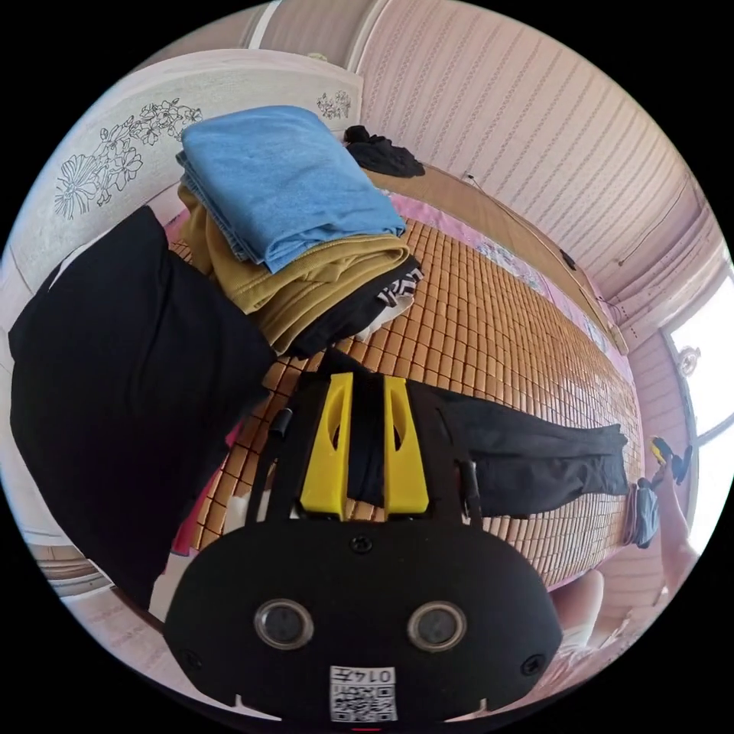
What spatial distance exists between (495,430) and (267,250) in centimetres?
37.8

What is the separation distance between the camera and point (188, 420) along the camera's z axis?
4.89 inches

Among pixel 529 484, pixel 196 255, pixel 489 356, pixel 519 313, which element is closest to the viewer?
pixel 196 255

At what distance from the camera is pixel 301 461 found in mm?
72

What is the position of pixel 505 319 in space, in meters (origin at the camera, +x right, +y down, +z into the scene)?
(0.333, -0.134, 0.454)

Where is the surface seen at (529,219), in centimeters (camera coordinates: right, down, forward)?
(117.0, -112.6, 105.7)

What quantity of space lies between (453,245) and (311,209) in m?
0.543

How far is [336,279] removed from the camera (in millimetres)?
206

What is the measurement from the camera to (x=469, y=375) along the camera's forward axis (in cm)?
35.6

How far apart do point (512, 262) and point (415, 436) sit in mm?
859

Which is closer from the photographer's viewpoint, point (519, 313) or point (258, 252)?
point (258, 252)

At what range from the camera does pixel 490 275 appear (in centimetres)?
52.3

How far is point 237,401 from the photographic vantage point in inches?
6.25

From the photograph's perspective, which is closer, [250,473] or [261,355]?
[261,355]

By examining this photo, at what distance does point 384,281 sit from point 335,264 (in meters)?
0.082

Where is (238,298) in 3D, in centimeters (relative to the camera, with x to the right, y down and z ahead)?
(-12.2, -7.1, 17.2)

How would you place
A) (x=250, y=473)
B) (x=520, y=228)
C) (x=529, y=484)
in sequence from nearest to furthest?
(x=250, y=473) < (x=529, y=484) < (x=520, y=228)

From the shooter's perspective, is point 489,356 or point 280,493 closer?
point 280,493

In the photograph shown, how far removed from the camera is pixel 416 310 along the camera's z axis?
14.99 inches

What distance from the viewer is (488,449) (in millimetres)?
292

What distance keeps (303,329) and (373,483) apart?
0.660 feet

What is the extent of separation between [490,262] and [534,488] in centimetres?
62.1

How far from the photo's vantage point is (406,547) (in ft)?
0.146
